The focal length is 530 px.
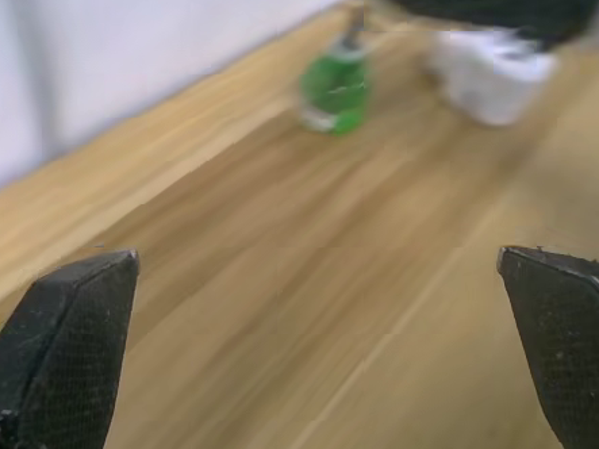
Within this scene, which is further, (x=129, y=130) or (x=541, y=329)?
(x=129, y=130)

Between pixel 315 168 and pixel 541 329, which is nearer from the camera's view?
pixel 541 329

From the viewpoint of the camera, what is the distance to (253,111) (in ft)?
1.184

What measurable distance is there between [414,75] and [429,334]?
221mm

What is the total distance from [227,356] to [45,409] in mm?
196

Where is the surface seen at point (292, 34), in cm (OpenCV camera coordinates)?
(-0.6, -14.8, 41.1)

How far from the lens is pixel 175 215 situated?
0.978ft

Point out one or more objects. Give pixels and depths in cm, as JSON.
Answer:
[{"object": "green bottle", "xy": [333, 88], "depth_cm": 33.0}, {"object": "unplugged mosquito repellent heater", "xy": [494, 75], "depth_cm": 35.0}]

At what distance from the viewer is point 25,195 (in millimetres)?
286

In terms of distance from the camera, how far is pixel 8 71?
0.230 m

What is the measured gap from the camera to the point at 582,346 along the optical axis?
79 millimetres

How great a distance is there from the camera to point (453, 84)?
38.2 centimetres

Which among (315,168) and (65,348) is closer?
(65,348)

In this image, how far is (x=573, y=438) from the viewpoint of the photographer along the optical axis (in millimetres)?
80

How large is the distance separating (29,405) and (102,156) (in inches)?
10.89

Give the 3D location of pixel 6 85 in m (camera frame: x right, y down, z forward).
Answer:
(-0.134, -0.063, 0.234)

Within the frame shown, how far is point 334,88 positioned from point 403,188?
0.076m

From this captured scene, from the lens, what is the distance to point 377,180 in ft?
1.112
